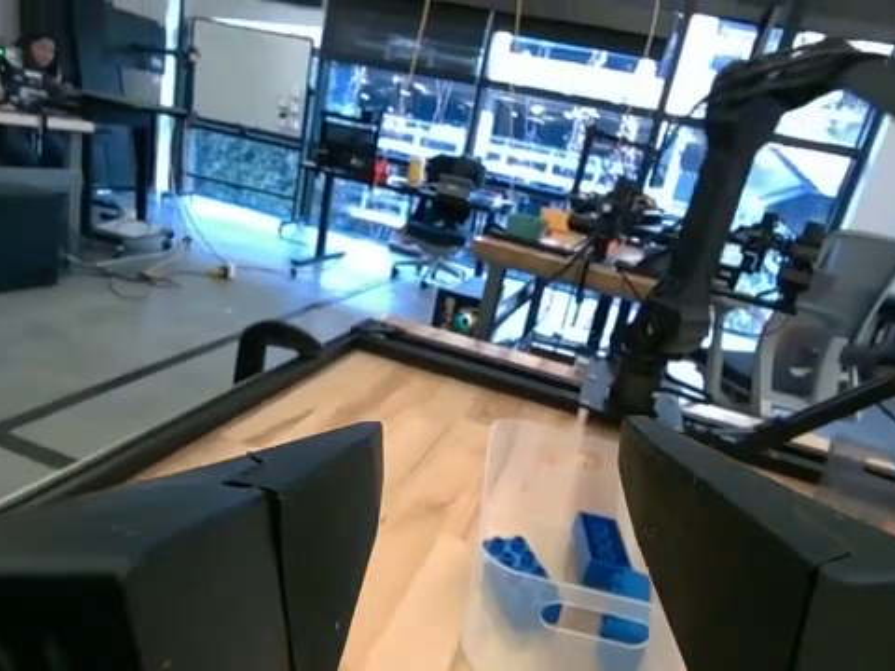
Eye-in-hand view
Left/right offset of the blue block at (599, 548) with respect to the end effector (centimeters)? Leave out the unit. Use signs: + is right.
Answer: 10.2
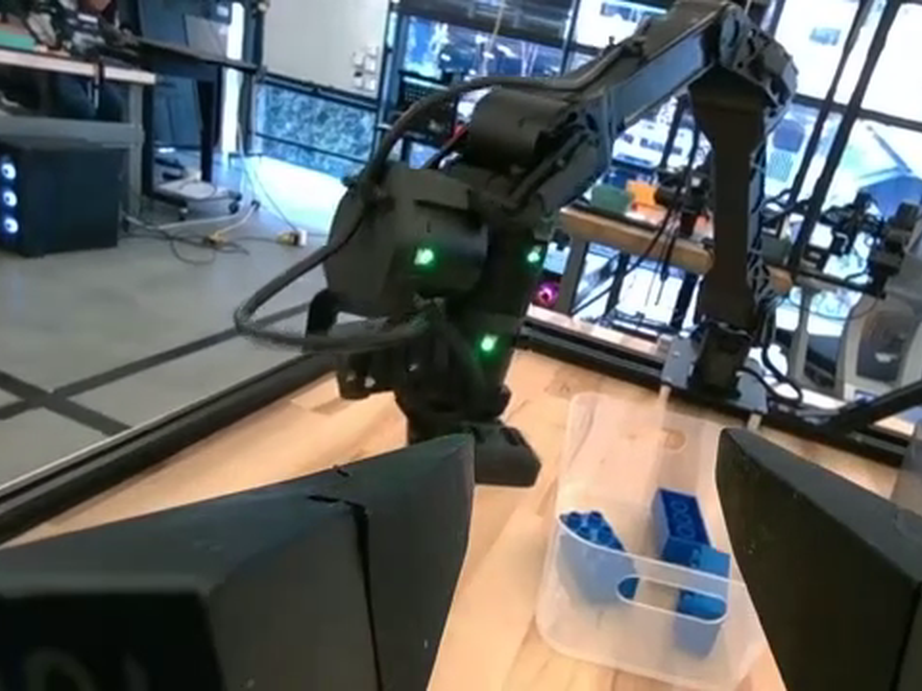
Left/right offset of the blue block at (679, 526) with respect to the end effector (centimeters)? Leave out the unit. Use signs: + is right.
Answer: 9.0
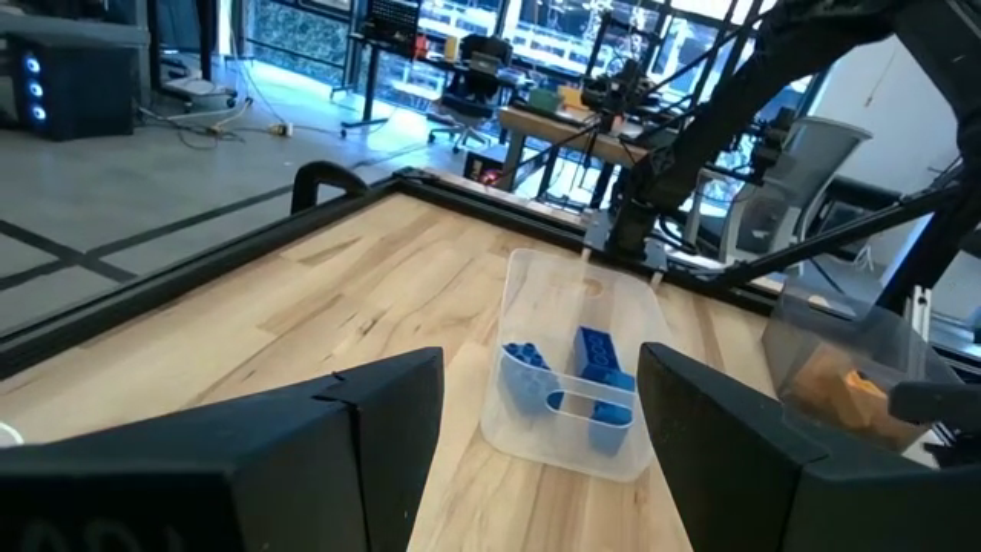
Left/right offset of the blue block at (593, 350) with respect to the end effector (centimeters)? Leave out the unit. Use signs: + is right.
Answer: 8.0
